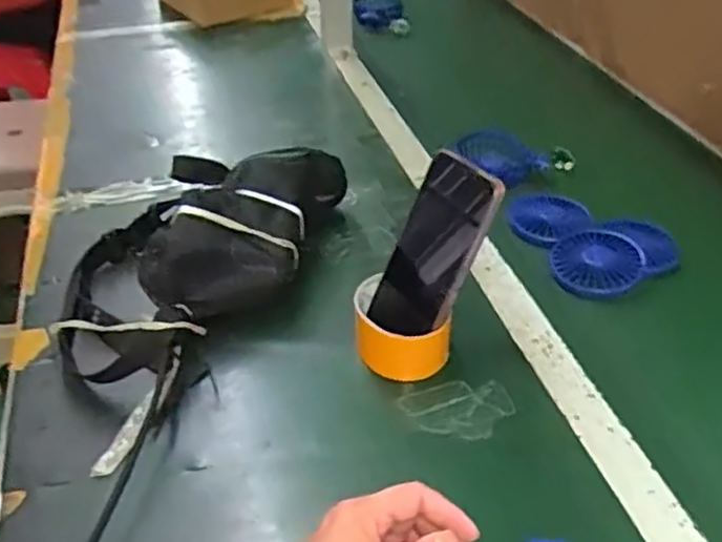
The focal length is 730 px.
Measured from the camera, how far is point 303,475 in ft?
1.694

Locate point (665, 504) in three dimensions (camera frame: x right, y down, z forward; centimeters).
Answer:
(20.4, 15.6, 48.2)

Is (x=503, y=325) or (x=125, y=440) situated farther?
(x=503, y=325)

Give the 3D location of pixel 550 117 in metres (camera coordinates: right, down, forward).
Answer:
(0.301, -0.244, 1.154)

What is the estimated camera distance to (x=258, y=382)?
0.584 m

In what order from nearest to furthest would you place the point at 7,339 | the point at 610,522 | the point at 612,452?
the point at 610,522 → the point at 612,452 → the point at 7,339

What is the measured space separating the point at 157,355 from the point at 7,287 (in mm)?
1293

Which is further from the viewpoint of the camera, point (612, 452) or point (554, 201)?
point (554, 201)

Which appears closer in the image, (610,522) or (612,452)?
(610,522)

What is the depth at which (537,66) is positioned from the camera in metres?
1.086

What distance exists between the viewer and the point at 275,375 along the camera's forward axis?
1.935ft

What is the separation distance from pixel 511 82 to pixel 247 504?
799 millimetres

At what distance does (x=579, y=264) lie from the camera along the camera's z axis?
2.259 feet

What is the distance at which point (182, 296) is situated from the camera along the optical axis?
2.029 ft

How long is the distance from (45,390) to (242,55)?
2.408 feet

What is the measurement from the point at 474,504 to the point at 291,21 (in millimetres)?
1045

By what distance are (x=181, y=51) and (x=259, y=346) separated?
73.0 cm

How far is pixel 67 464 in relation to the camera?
1.705ft

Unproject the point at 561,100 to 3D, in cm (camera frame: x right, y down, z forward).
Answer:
(31.4, -26.6, 113.3)

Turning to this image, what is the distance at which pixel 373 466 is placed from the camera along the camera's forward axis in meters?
0.520

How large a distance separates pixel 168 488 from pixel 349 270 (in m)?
0.265

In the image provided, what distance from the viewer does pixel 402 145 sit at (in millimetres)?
928

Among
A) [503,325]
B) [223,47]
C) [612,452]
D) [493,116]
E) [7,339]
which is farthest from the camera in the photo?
[7,339]
